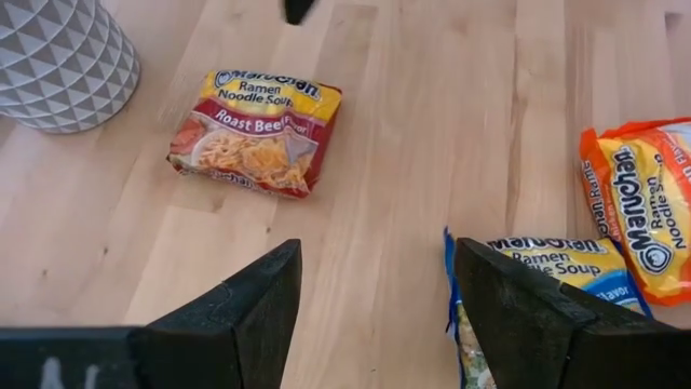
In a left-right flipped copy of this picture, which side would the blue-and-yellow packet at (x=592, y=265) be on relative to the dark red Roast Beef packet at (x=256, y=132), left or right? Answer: Left
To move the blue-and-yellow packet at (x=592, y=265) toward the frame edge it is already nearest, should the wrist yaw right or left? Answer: Left
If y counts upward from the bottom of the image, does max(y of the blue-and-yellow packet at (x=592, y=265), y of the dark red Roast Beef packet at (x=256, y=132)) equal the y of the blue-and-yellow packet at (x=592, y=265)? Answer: No
